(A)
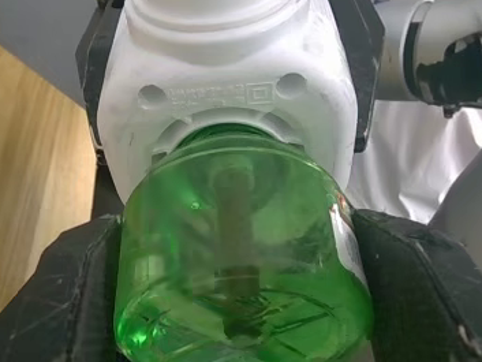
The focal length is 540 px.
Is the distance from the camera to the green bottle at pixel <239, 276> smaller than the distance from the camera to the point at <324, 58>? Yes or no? yes
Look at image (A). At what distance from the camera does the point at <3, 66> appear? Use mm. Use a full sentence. Measured from the camera, the point at <3, 66> is 549 millimeters away.
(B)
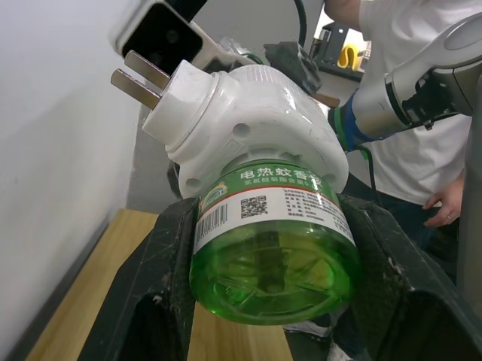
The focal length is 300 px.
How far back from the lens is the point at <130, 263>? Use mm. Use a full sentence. From the viewpoint of this photo, the point at <130, 263> is 66 millimeters away.
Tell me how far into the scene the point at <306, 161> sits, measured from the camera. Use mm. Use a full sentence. Relative to the camera, the point at <306, 161> sits at a depth of 100 millimeters.
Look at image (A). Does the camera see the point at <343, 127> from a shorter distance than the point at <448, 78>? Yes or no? yes
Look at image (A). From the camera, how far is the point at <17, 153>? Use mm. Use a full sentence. The camera sees the point at <17, 153> at a depth of 472 millimeters.
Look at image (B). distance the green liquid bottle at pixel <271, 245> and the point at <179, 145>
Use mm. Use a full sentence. Measured point to point, the green liquid bottle at pixel <271, 245> and the point at <179, 145> are 49 millimeters apart.
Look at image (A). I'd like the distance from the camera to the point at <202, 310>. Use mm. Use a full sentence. Relative to the camera, the point at <202, 310> sits at a depth of 82 millimeters.
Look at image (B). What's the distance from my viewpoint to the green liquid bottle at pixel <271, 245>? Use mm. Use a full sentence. The green liquid bottle at pixel <271, 245> appears at a camera distance of 65 millimeters.
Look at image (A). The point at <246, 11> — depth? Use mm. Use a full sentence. From where the picture was taken, the point at <246, 11> is about 93 millimeters away.
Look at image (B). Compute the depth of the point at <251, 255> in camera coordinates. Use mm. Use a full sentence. The z-distance from the camera to the point at <251, 255> is 67 millimeters.
